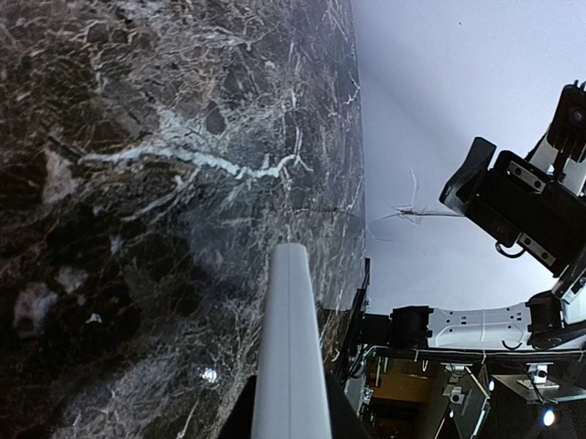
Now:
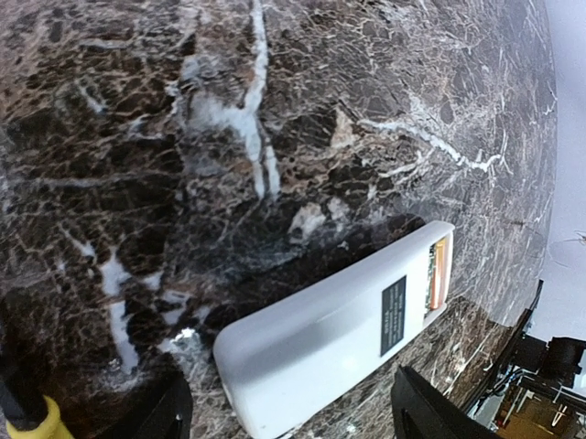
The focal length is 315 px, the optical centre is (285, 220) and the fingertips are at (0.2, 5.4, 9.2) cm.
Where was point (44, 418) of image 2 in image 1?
out of view
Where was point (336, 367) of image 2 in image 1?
out of view
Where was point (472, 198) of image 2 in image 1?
[264, 209]
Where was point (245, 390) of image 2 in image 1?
out of view
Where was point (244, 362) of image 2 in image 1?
out of view
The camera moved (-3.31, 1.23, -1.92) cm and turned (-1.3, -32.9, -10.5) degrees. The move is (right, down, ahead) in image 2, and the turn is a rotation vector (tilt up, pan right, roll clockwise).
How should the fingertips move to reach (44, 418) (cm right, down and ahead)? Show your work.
Same point in image 1: out of view, so can't triangulate
Estimated depth ≈ 5.6 cm
Right of the camera ≈ -6.6 cm
Down from the camera ≈ 5.4 cm
Offset = (right, down, depth) - fingertips = (-6.6, 5.4, 5.6) - (0.2, 5.4, 9.2) = (-6.8, 0.0, -3.6) cm
Between the fingers? no
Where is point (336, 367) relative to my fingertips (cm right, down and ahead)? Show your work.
Same point in image 1: out of view, so can't triangulate
Estimated depth ≈ 10.9 cm
Right of the camera ≈ 1.9 cm
Down from the camera ≈ 5.5 cm
Offset = (right, down, depth) - fingertips = (1.9, 5.5, 10.9) - (0.2, 5.4, 9.2) = (1.7, 0.1, 1.7) cm
Between the fingers? maybe
